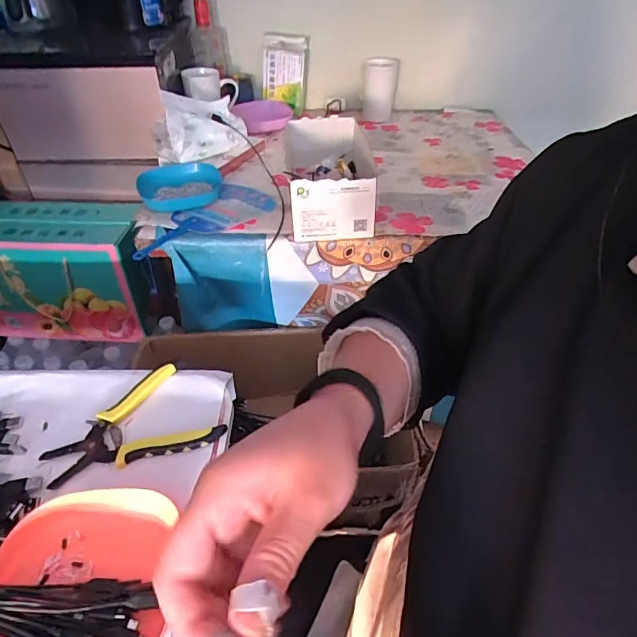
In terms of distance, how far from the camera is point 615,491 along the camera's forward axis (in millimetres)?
188

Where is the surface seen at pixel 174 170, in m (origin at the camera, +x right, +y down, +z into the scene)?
(-0.248, -0.254, 0.792)

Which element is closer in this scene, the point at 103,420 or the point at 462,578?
the point at 462,578

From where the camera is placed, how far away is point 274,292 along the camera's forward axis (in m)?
0.764

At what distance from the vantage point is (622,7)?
1011 mm

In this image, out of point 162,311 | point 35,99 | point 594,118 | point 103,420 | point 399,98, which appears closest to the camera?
point 103,420

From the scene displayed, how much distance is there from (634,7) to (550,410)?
124.4cm

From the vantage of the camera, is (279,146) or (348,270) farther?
(279,146)

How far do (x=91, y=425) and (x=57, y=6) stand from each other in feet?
2.631

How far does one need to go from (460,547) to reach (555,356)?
0.106 m

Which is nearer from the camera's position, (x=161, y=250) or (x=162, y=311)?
(x=161, y=250)

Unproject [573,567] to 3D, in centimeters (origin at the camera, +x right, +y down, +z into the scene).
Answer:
(10.6, 10.3, 19.1)

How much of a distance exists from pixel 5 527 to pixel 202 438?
0.166 metres

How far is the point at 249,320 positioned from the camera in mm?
839

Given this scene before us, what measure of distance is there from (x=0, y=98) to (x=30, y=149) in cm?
9.5

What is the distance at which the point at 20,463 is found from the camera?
434mm

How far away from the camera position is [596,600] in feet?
0.599

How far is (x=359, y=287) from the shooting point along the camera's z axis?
0.751 m

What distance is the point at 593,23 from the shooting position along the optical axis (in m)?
1.013

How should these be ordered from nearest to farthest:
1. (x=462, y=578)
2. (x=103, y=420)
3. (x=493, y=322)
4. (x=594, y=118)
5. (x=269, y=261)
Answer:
(x=462, y=578)
(x=493, y=322)
(x=103, y=420)
(x=269, y=261)
(x=594, y=118)

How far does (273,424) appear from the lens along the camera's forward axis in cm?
24.2

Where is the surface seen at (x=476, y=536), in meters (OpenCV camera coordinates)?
(0.077, 0.107, 0.226)

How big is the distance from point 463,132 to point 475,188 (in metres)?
0.284
